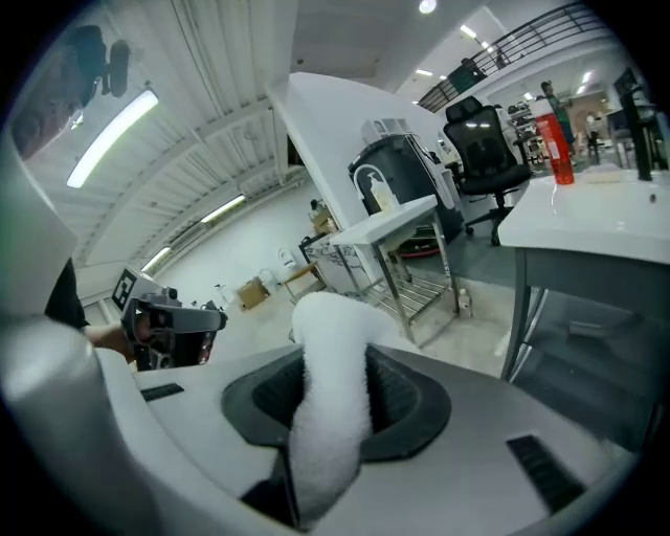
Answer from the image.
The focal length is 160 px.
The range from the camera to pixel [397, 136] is 102.5 centimetres.
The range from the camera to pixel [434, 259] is 114.8 centimetres.
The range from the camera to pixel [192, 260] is 370.2 centimetres.
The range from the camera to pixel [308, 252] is 162.4 centimetres.
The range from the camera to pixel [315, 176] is 151.9 centimetres.
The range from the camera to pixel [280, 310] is 294.8 centimetres.
